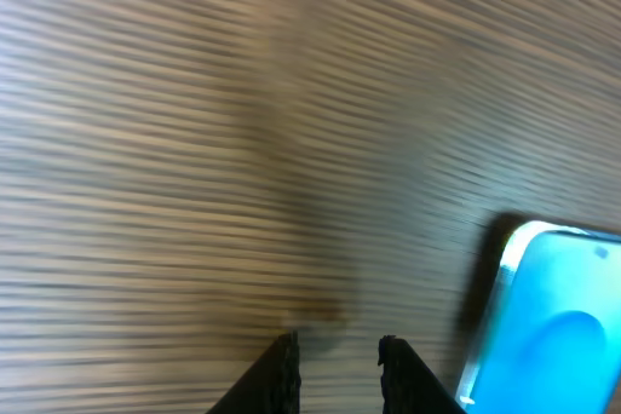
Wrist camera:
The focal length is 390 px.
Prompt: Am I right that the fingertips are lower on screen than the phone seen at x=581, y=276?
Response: Yes.

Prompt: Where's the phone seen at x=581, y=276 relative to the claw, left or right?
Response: Right, as far as I can tell.

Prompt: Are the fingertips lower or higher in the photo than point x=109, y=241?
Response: In the photo, the fingertips appear lower than point x=109, y=241.

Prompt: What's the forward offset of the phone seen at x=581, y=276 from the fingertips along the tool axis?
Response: 2.9 centimetres or so.

